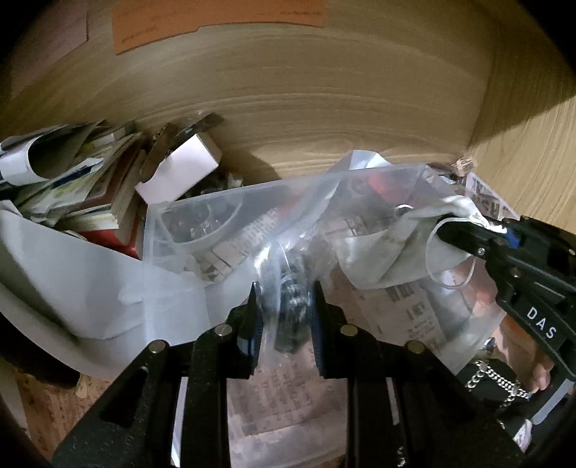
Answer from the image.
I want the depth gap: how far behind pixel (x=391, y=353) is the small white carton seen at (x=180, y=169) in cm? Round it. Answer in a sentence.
The extra depth of the small white carton seen at (x=180, y=169) over pixel (x=391, y=353) is 9cm.
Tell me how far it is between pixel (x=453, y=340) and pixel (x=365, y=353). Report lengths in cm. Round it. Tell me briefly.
Pixel (x=453, y=340) and pixel (x=365, y=353) are 16cm apart.
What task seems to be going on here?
A robot gripper seems to be picking up or placing an item at a plastic bin.
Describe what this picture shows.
Black robot grippers reach over a clear plastic bin with crumpled plastic and printed paper in view, set against a wooden panel with a stack of books or papers to the left.
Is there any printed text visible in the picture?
Yes, there is.
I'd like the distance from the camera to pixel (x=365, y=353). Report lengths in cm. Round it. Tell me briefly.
The picture puts pixel (x=365, y=353) at a depth of 7cm.
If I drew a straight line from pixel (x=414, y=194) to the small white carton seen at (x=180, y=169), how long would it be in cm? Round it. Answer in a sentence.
From pixel (x=414, y=194) to the small white carton seen at (x=180, y=169) it is 23cm.
